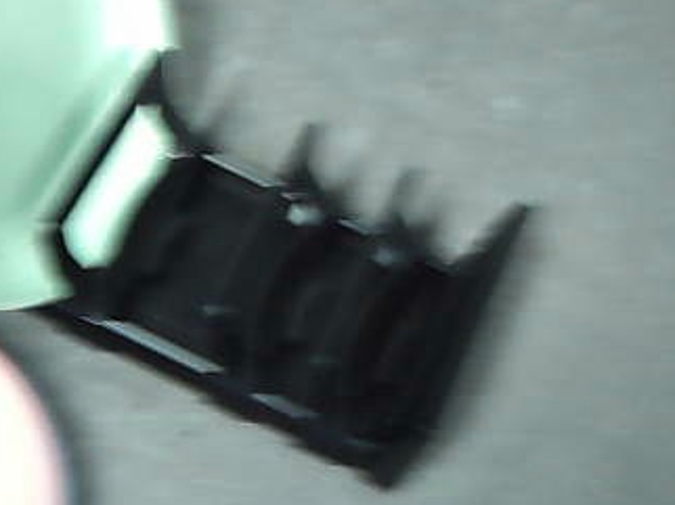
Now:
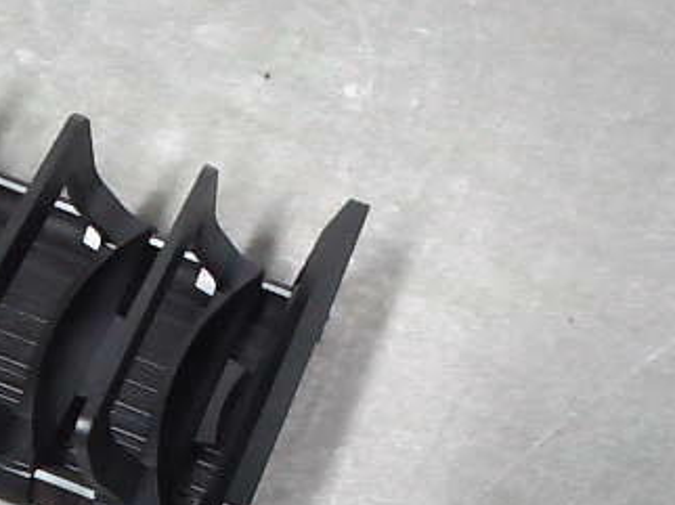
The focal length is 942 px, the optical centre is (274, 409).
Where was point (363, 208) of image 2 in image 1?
[522, 209]
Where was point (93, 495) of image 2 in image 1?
[298, 415]
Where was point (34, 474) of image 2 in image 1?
[253, 396]
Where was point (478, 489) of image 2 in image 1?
[593, 437]
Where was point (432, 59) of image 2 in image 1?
[572, 80]
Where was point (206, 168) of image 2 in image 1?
[404, 174]
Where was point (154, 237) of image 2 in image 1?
[341, 218]
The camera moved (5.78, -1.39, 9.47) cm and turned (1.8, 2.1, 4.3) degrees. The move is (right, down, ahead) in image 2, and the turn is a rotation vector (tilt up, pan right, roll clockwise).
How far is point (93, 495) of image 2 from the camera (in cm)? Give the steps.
Same point in image 1: (298, 415)
Lens distortion: small
Without the rotation = (298, 415) rotated by (-1.8, -2.1, -4.3) degrees = (265, 444)
Parallax in x = 265 - 93 = 172 px
Pixels from centre = 265 - 274 = -9 px
Depth = (focal length * move right - pixels from centre * move ahead) / parallax = (942 * 5.78 - (-9) * 9.47) / 172 = (5444.76 - (-85.23)) / 172 = 5529.99 / 172 = 32.2 cm
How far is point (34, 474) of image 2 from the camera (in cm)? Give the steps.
Same point in image 1: (253, 396)
Lens distortion: small
Without the rotation = (253, 396) rotated by (-1.8, -2.1, -4.3) degrees = (219, 428)
Parallax in x = 219 - 34 = 185 px
Pixels from centre = 219 - 274 = -55 px
Depth = (focal length * move right - pixels from centre * move ahead) / parallax = (942 * 5.78 - (-55) * 9.47) / 185 = (5444.76 - (-520.85)) / 185 = 5965.61 / 185 = 32.2 cm
